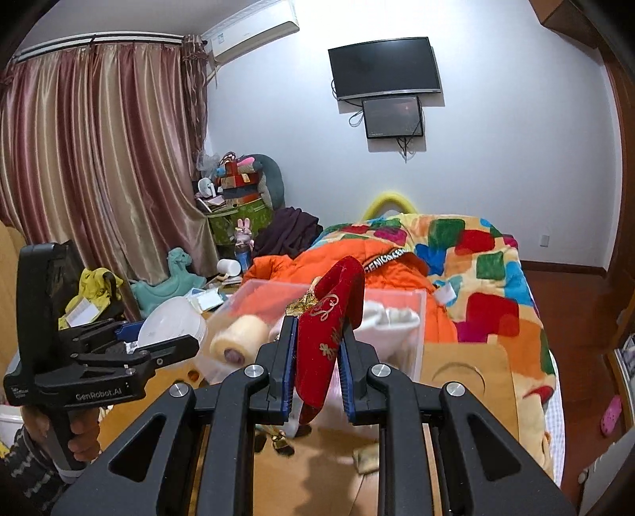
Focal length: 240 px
The point at 109,178 or the point at 446,372, which one's closer? -> point at 446,372
Please tell me the depth of the point at 288,323 as seen from the camera. In inches, please. Just the number. -> 4.1
Which is nearer to us in this shot, the point at 505,263 or the point at 357,272? -> point at 357,272
How far does the camera sit from the point at 253,74? In inches, please. Just the number. -> 62.3
Tell me the distance between the point at 505,263 and the point at 357,272. In inches, please. Just the number. -> 27.0
Camera-to-point at 175,218 range? In inches, please. Just the number. -> 68.4
